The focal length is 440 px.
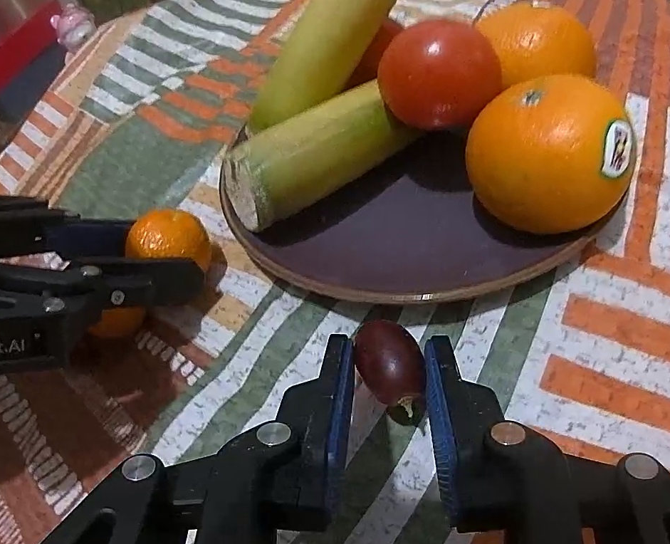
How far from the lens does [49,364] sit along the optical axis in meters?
0.101

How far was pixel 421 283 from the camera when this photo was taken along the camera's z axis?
143 mm

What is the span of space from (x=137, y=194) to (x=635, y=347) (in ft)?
0.837

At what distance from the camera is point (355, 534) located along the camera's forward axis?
108mm

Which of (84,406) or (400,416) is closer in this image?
(400,416)

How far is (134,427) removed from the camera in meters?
0.147

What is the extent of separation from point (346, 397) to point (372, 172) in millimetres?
128

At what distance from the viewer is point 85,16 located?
749mm

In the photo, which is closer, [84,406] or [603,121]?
[603,121]

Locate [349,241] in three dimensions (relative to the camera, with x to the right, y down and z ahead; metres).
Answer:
(0.006, -0.012, 0.175)

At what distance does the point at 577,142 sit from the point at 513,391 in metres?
0.080

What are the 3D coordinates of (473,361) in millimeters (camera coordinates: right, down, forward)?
(44, 29, 136)

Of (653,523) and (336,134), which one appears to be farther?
(336,134)

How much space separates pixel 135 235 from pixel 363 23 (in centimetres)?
13.6

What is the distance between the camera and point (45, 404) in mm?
161

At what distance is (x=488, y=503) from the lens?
0.063 metres

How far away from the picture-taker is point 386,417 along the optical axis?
5.24 inches

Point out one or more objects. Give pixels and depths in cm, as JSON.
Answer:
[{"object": "small dark red fruit", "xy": [389, 359], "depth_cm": 11.7}, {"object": "plate", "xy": [396, 242], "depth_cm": 17.0}]
